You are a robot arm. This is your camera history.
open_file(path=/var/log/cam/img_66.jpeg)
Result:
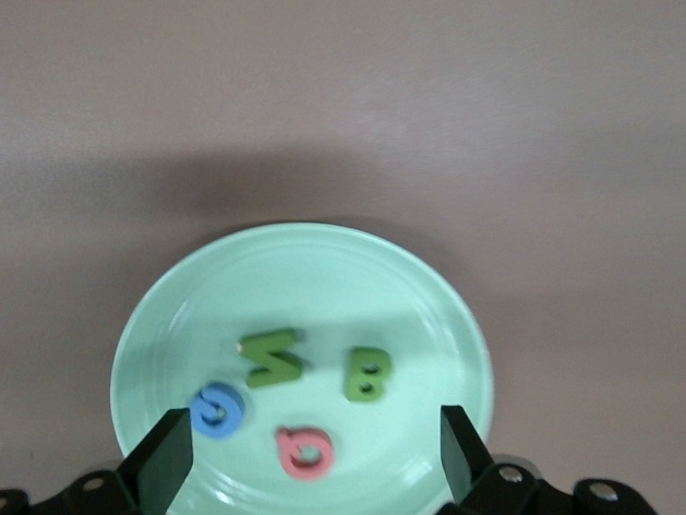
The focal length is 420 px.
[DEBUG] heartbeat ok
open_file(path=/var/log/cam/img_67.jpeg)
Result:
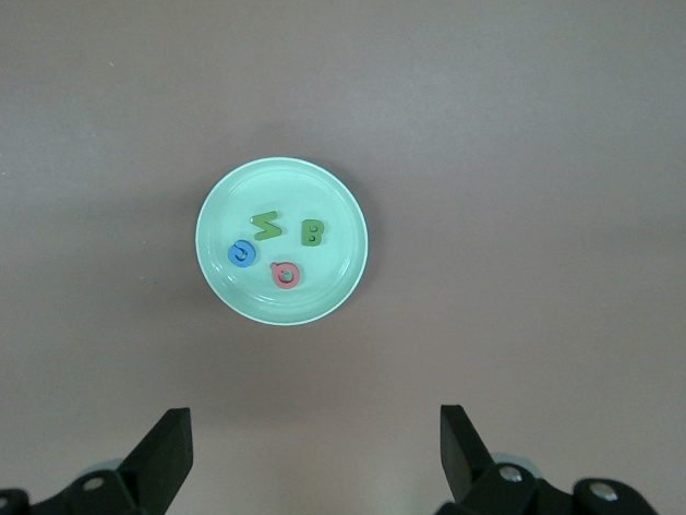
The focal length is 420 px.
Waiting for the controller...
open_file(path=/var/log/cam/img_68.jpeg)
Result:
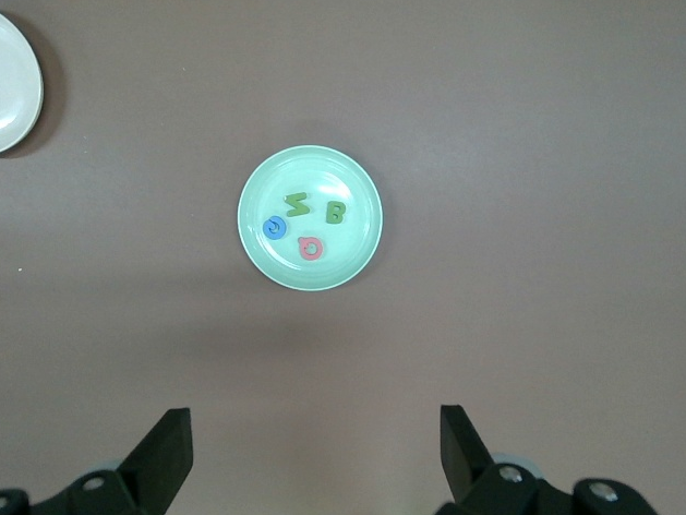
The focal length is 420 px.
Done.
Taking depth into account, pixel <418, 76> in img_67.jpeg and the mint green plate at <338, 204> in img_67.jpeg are 166 mm apart.
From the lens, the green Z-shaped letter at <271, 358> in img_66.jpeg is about 228 mm away.
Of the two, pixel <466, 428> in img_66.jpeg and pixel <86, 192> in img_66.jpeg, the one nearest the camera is pixel <466, 428> in img_66.jpeg.
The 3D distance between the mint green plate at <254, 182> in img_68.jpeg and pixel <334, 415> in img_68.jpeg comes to 362 mm.
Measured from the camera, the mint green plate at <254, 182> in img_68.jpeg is 575 mm away.
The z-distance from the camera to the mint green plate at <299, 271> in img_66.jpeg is 222 mm.
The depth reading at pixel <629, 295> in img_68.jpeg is 602 mm.
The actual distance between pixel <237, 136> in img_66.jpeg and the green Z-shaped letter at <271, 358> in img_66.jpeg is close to 117 mm.
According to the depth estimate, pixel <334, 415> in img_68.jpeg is 636 mm from the camera.
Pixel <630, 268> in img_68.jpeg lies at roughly 598 mm from the camera.
